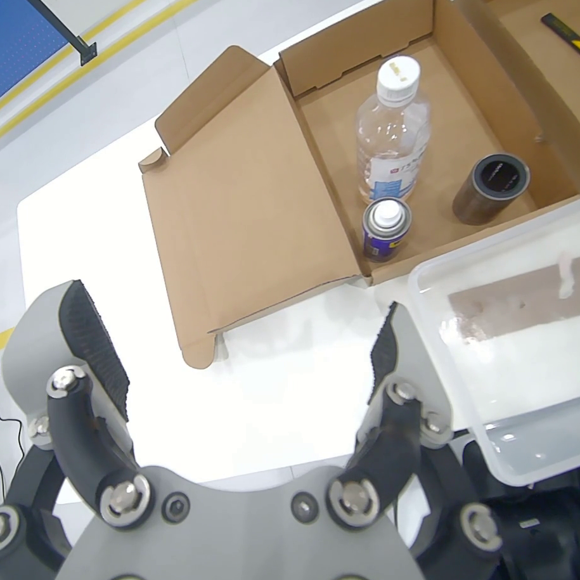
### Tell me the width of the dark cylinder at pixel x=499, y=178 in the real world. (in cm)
5 cm

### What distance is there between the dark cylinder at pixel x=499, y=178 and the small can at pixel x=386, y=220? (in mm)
137 mm

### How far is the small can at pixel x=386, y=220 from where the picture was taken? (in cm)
28 cm

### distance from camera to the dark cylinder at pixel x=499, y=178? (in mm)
296 mm

